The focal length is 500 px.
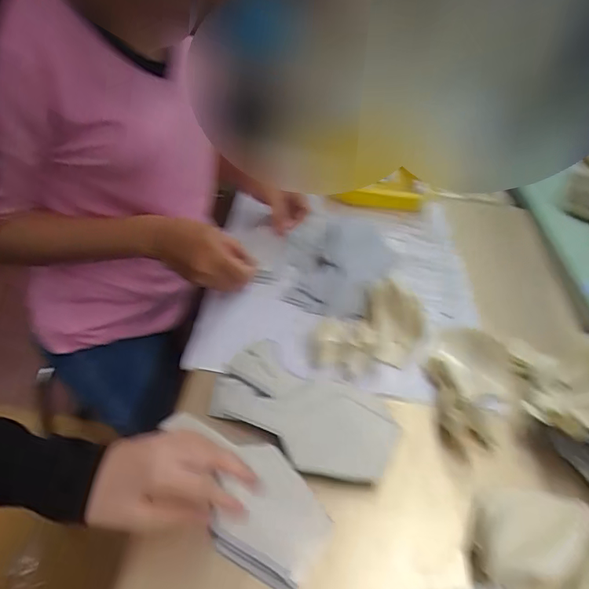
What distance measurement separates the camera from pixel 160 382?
727 millimetres

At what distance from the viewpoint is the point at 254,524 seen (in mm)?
436

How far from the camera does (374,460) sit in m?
0.495

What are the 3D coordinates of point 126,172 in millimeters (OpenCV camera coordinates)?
(-211, -154, 627)

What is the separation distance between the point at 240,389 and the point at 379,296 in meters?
0.232

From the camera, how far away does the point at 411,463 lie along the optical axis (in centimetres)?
50.8

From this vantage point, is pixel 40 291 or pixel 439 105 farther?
pixel 439 105

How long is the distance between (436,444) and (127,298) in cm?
46.4

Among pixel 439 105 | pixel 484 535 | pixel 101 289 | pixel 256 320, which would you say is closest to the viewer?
pixel 484 535

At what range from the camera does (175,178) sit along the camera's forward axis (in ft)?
2.193

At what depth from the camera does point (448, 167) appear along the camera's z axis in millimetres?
1037

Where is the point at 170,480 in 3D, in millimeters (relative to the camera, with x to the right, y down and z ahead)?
(-95, 143, 384)

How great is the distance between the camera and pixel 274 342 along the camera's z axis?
60.9cm

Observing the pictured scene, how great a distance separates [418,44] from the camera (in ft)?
1.874

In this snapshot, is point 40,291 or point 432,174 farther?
point 432,174

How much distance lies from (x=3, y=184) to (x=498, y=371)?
62.8 cm

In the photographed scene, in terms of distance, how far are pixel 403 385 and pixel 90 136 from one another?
1.536 feet

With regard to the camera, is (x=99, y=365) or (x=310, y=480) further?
(x=99, y=365)

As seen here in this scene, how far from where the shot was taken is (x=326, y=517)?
453 mm

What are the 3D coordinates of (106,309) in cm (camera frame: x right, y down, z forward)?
(-27.3, 2.2, 72.1)

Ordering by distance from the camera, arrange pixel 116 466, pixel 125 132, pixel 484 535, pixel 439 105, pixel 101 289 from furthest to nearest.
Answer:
pixel 439 105, pixel 101 289, pixel 125 132, pixel 484 535, pixel 116 466

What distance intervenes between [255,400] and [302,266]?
0.821ft

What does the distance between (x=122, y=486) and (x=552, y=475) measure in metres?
0.448
